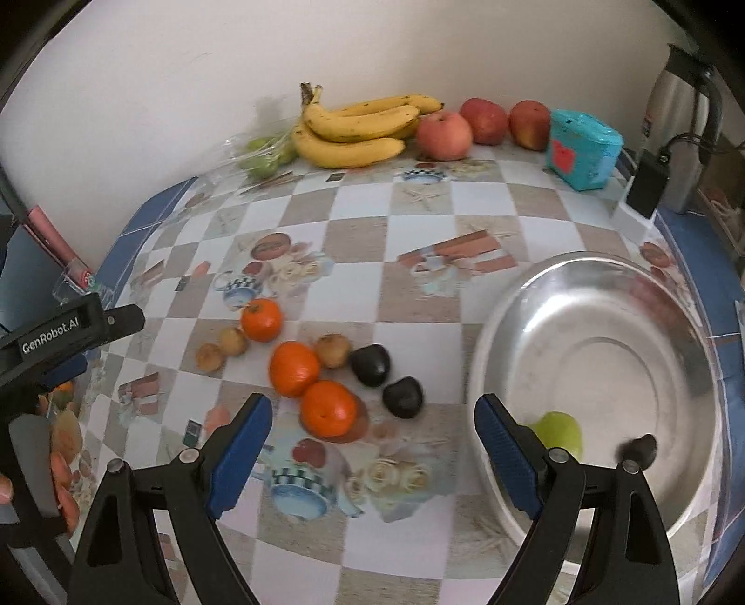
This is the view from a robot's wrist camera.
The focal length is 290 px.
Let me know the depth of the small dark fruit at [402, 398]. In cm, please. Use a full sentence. In camera coordinates, the small dark fruit at [402, 398] has a depth of 17.1 centimetres.
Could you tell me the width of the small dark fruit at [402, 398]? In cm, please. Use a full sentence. The span of the small dark fruit at [402, 398] from edge to edge is 2.5 centimetres.
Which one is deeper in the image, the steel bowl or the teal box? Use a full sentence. In this photo, of the teal box and the steel bowl, the more distant one is the teal box.
